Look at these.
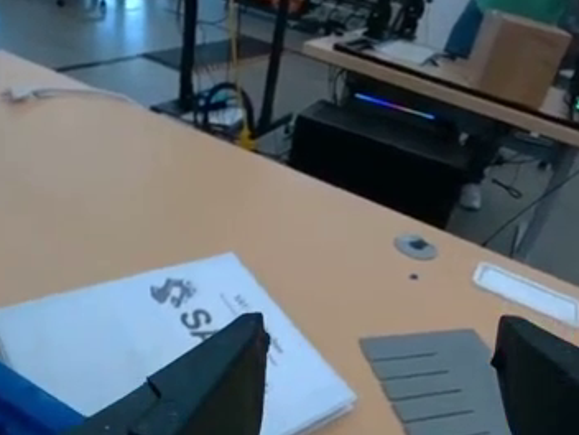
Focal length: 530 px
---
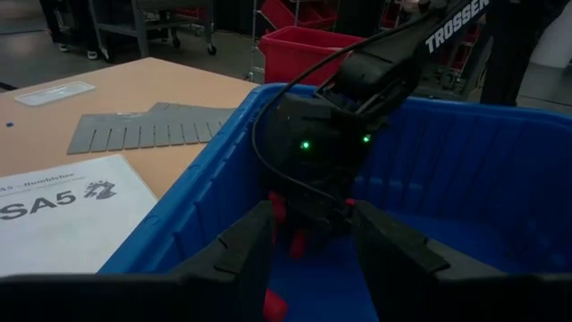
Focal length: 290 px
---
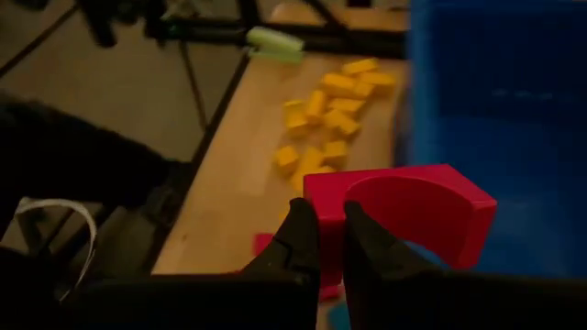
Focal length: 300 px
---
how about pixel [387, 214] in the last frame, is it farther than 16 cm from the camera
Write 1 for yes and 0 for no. 0
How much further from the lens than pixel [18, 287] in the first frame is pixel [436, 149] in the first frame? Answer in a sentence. The extra depth of pixel [436, 149] in the first frame over pixel [18, 287] in the first frame is 118.3 cm.
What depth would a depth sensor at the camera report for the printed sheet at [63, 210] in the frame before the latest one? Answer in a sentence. The range from the camera to the printed sheet at [63, 210] in the frame before the latest one is 42.2 cm.
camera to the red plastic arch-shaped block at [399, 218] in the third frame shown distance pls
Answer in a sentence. The red plastic arch-shaped block at [399, 218] in the third frame shown appears at a camera distance of 12.5 cm.
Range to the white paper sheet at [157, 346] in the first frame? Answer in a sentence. From the lens, the white paper sheet at [157, 346] in the first frame is about 57.1 cm away.
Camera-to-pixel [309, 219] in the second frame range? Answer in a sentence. The distance between the lens and pixel [309, 219] in the second frame is 31.6 cm.
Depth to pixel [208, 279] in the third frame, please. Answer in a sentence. The distance between the camera and pixel [208, 279] in the third frame comes out to 3.6 cm.
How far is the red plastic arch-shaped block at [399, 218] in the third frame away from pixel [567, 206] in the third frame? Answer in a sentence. The distance from the red plastic arch-shaped block at [399, 218] in the third frame to pixel [567, 206] in the third frame is 43.7 cm.
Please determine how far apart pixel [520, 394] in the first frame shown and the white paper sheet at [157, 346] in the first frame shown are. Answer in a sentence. The real-world distance between pixel [520, 394] in the first frame shown and the white paper sheet at [157, 346] in the first frame shown is approximately 52.7 cm.
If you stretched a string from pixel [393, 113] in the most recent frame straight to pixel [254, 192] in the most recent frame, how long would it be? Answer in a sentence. The 3D distance between pixel [393, 113] in the most recent frame and pixel [254, 192] in the most recent frame comes to 30.0 cm.
